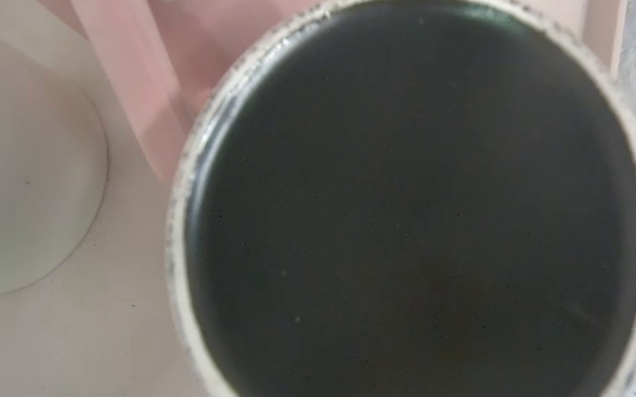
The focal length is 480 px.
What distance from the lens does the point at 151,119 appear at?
0.117 metres

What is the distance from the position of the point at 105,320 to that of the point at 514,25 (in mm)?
166

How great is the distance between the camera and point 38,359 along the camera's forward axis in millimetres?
189

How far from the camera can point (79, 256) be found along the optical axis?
19.1cm

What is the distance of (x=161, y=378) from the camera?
177mm

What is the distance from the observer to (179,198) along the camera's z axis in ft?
0.270

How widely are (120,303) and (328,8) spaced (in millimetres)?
140

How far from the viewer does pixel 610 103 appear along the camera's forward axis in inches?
2.70

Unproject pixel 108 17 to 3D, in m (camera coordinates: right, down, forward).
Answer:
(-0.041, -0.035, 0.108)

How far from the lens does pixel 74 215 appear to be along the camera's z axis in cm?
18.0

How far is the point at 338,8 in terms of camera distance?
0.265 ft

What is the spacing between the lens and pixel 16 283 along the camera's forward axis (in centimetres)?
18.6

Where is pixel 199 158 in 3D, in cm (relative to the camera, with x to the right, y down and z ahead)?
(-1.8, -0.6, 8.2)

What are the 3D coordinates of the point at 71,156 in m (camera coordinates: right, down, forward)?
(-0.076, -0.013, 0.171)
